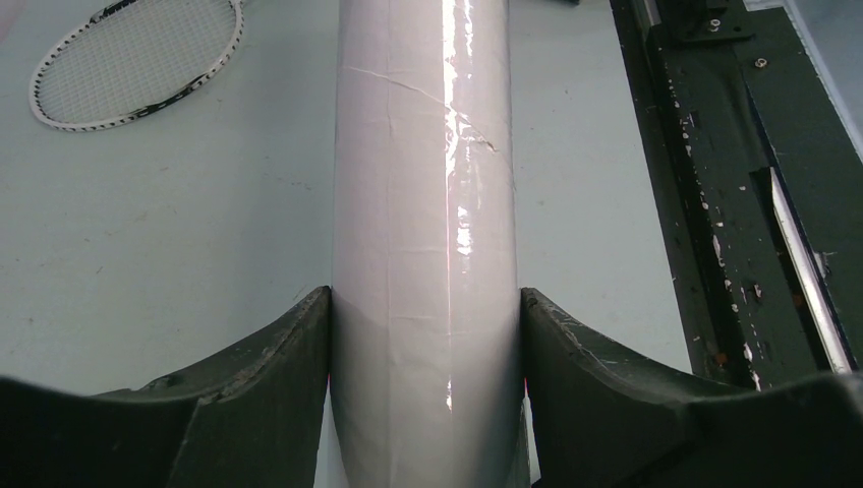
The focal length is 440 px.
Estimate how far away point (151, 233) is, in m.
0.38
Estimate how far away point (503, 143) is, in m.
0.14
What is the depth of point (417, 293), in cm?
11.6
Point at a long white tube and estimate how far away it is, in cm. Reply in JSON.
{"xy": [426, 383], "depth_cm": 11.1}
